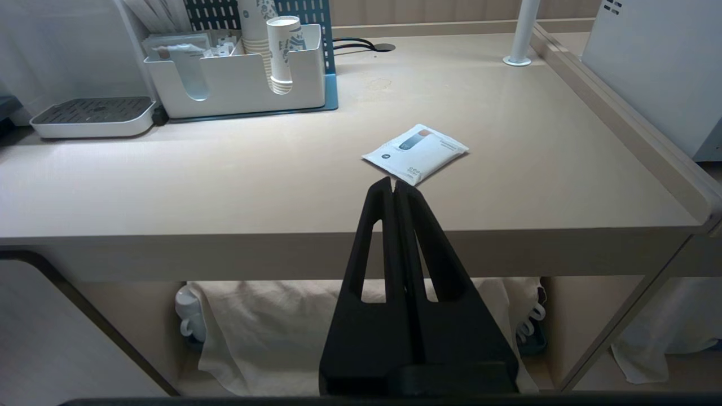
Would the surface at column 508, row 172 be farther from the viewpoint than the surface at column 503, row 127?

No

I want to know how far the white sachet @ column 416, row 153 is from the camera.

54.2 cm

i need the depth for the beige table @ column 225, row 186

51.2 cm

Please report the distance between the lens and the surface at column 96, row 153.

59.7 cm

